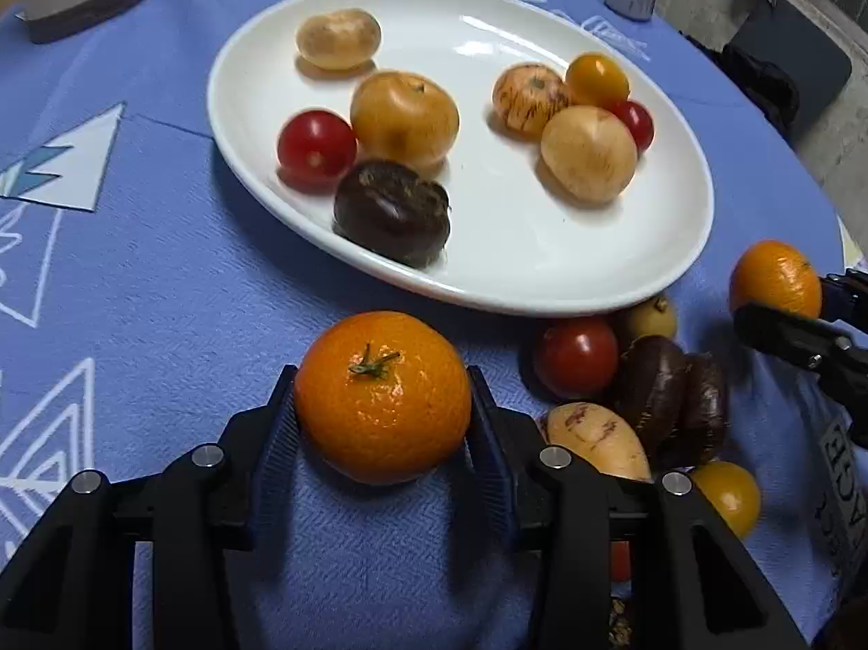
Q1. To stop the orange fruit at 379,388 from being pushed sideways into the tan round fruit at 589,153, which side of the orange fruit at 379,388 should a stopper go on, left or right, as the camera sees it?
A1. Right.

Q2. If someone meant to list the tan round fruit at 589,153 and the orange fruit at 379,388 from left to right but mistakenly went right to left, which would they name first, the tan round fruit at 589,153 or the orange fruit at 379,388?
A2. The tan round fruit.

